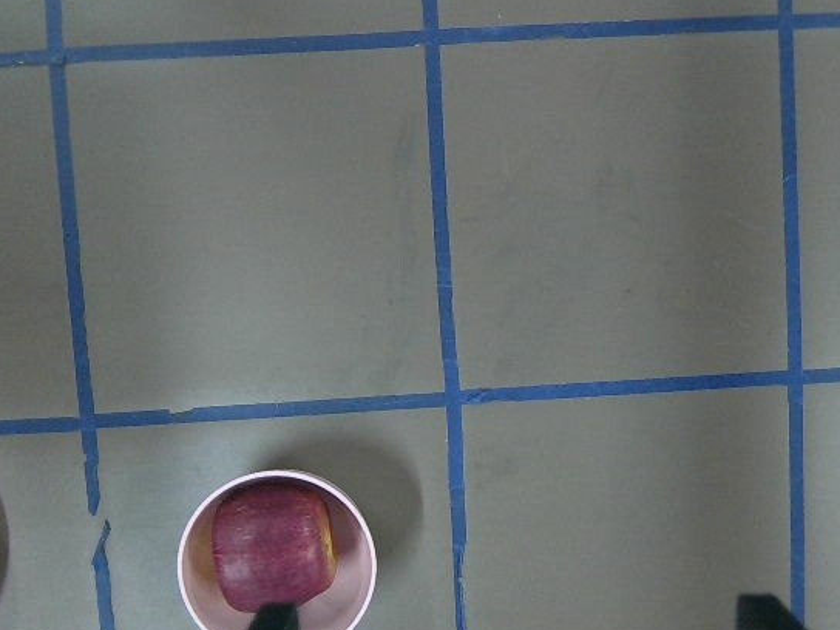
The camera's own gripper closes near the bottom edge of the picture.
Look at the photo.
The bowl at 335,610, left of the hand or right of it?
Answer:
left
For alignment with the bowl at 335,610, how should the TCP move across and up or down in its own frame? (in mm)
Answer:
left: 98 millimeters; down: 143 millimeters
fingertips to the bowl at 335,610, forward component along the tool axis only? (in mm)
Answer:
303 millimeters
